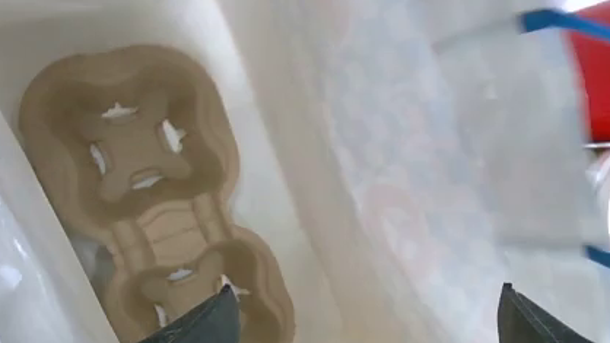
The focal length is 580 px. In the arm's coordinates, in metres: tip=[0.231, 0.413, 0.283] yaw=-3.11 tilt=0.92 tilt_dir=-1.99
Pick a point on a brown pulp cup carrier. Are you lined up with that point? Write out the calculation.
Brown pulp cup carrier: at (129, 139)
Spot straight below the gripper: (194, 241)
Gap right in the image ≈ -0.033 m
Gap up in the image ≈ 0.063 m
Image right, in the arm's axes = (cos(yaw), sin(yaw)) = (cos(-3.11), sin(-3.11)) = (-1.000, -0.032)
Image up, in the arm's axes = (-sin(yaw), cos(yaw)) = (0.032, -1.000)
Move = gap right × image right + gap up × image up = -0.033 × (-1.000, -0.032) + 0.063 × (0.032, -1.000) = (0.035, -0.062) m
Goal = tip + move = (0.231, 0.413) + (0.035, -0.062) = (0.266, 0.351) m
Distance to move = √(0.035² + (-0.062)²) = 0.071 m
Lined up (within 0.02 m)? 0.071 ≥ 0.02, so no
